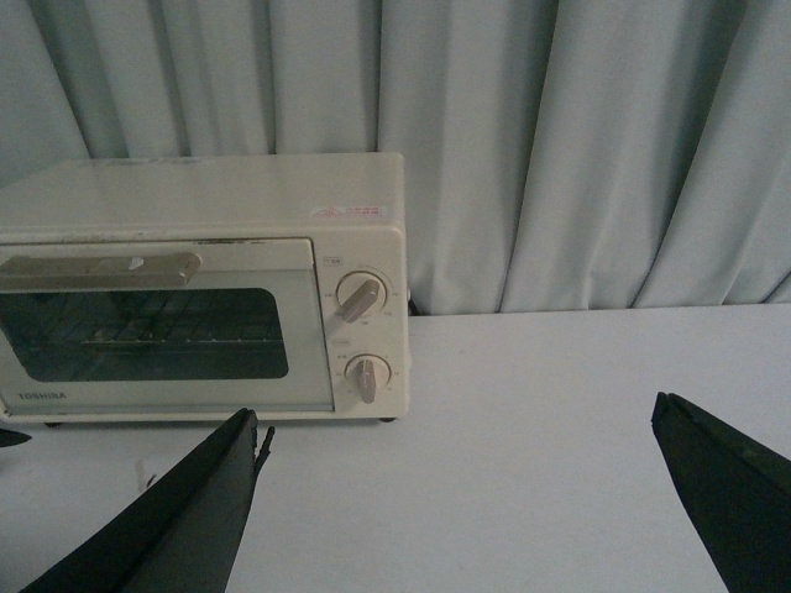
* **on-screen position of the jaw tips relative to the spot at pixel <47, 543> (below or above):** above
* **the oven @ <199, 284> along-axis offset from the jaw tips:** 23.7 cm
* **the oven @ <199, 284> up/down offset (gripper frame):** 9.7 cm down
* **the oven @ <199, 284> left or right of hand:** left
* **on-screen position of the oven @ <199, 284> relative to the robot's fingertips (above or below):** above
